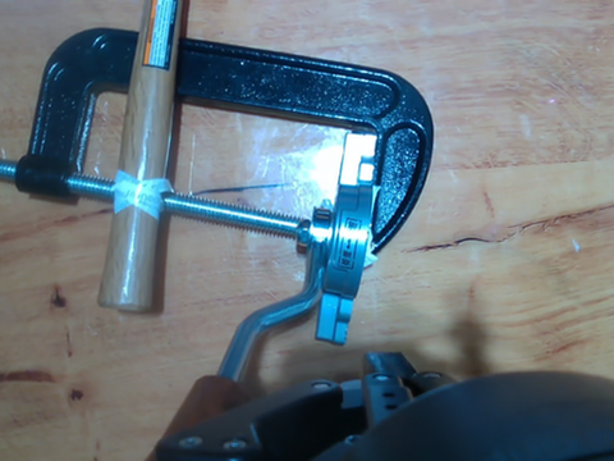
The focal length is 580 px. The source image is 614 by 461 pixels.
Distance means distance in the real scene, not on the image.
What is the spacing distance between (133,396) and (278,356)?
0.377ft

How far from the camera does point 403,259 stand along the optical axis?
43.7cm

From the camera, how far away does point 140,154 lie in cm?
39.8

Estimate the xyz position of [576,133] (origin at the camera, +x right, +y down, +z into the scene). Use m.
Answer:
(0.199, -0.071, 0.438)

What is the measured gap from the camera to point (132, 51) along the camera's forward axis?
0.431 meters

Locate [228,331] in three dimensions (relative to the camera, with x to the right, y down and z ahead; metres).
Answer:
(-0.060, 0.077, 0.439)

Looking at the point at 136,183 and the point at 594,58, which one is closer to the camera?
the point at 136,183

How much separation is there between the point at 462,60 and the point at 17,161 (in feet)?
1.119

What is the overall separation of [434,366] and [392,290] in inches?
2.54

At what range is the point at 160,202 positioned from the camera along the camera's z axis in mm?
404

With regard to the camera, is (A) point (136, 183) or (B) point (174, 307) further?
(B) point (174, 307)

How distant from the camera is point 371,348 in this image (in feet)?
1.431

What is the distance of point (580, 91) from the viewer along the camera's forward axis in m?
0.439

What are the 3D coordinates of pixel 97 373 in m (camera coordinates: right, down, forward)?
(-0.161, 0.109, 0.440)

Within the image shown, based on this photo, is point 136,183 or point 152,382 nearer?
point 136,183

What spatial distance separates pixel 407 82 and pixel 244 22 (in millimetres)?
133

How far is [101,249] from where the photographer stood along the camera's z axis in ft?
1.453

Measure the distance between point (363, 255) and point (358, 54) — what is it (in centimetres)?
17.7

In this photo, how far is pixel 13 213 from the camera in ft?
1.460

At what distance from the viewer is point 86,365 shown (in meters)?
0.440

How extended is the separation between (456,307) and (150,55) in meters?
0.286
